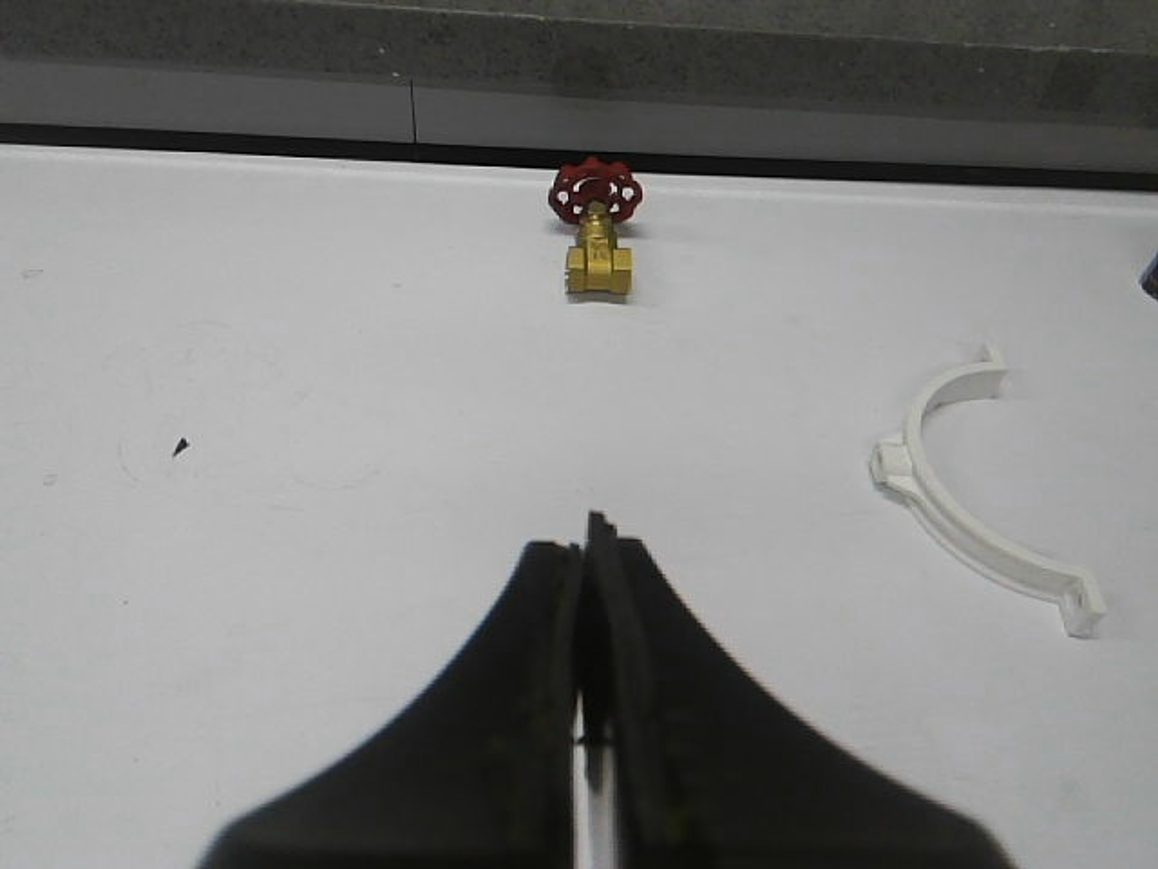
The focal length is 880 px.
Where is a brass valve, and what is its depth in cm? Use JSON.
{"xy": [597, 194], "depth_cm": 49.2}
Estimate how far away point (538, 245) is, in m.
0.504
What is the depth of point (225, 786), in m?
0.296
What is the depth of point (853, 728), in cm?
32.6
